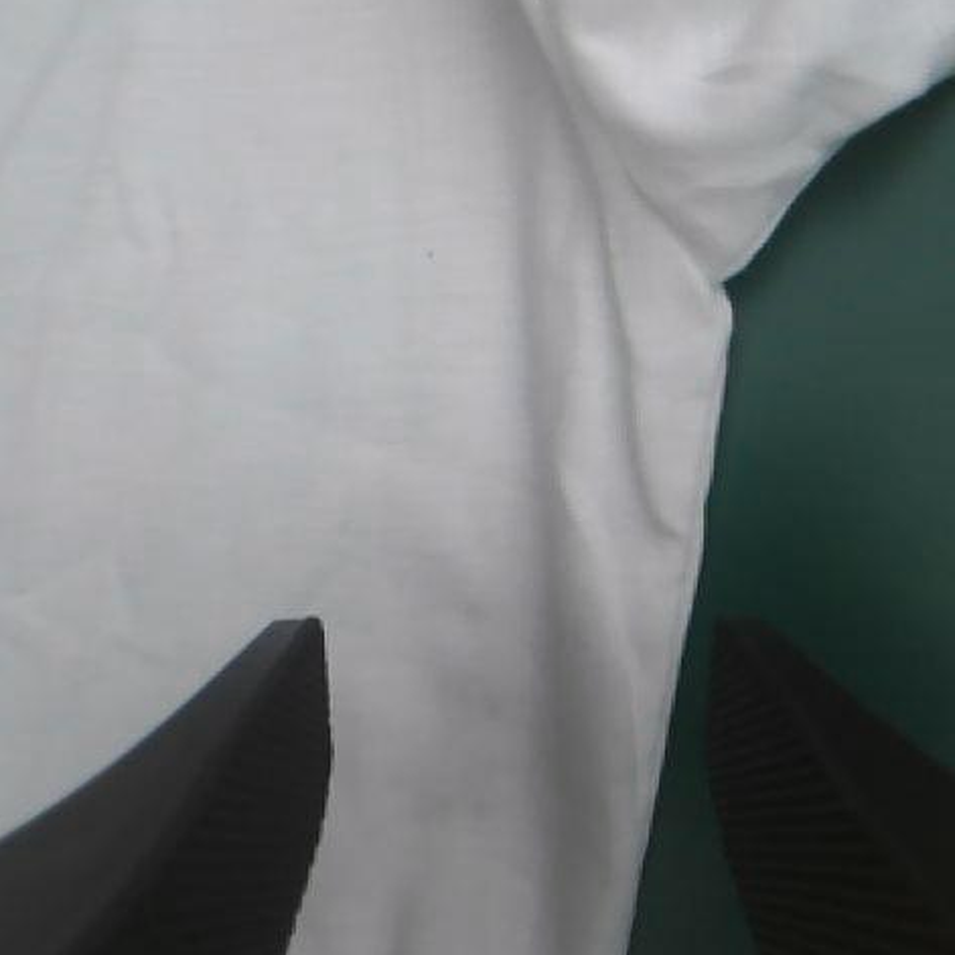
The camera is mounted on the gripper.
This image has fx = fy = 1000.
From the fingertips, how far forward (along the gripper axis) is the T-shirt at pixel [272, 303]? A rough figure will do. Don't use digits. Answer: Eighty-five millimetres
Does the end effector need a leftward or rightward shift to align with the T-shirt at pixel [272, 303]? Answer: Left
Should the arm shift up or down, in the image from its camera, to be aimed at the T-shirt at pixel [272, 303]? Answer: Up
